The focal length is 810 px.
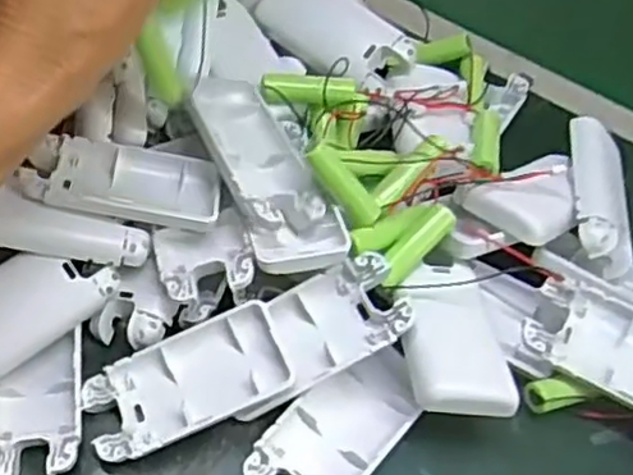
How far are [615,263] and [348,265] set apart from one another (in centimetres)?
13.6

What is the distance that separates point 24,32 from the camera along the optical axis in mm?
260

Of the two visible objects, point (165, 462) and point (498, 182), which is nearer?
point (165, 462)

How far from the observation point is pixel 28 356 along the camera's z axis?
0.366 meters

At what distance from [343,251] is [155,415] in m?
0.116

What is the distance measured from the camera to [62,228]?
1.204 feet

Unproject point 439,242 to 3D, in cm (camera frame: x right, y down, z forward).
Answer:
(5.8, 0.2, 40.5)

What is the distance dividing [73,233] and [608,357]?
0.256 metres

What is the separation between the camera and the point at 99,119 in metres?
0.404

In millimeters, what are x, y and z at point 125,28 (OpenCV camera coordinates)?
(-68, -74, 281)

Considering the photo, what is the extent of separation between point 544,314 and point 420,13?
0.200m

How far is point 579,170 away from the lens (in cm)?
43.9

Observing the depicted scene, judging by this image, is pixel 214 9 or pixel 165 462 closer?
pixel 165 462

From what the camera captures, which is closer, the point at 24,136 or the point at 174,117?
the point at 24,136

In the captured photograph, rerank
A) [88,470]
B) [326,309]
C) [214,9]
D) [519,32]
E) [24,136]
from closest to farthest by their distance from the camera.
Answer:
1. [24,136]
2. [88,470]
3. [326,309]
4. [214,9]
5. [519,32]

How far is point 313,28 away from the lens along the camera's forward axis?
1.553 ft

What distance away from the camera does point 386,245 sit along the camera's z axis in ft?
1.308

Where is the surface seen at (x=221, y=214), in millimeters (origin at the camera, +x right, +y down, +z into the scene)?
(-46, -11, 389)

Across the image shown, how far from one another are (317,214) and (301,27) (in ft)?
0.462

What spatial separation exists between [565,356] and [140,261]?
0.205 meters

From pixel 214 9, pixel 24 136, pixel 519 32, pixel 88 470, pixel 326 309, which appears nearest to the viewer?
pixel 24 136

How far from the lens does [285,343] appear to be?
392 millimetres

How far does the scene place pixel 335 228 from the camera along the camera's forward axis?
1.275 feet
